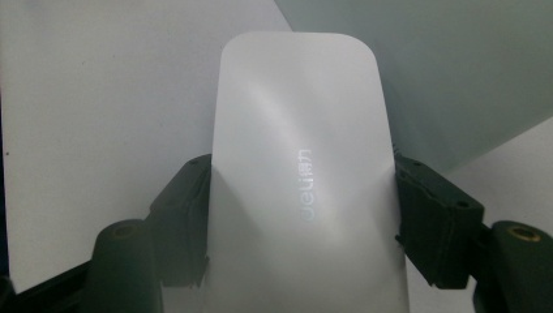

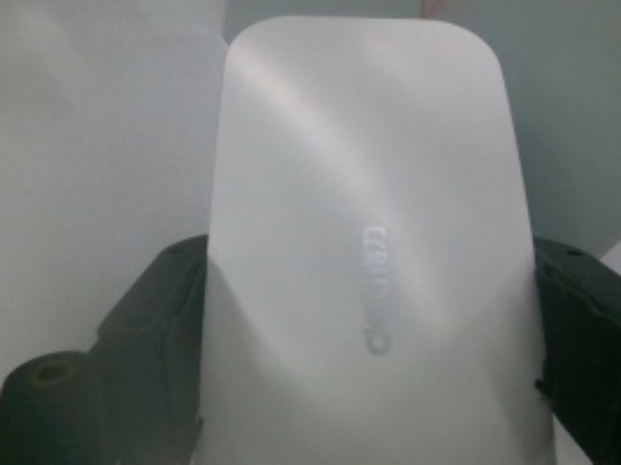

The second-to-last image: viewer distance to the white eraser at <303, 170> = 3.4 inches
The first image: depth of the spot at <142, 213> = 5.6 inches
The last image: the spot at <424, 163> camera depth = 3.6 inches
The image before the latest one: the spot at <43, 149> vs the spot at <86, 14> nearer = the spot at <43, 149>
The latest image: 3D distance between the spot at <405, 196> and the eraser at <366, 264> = 0.6 inches
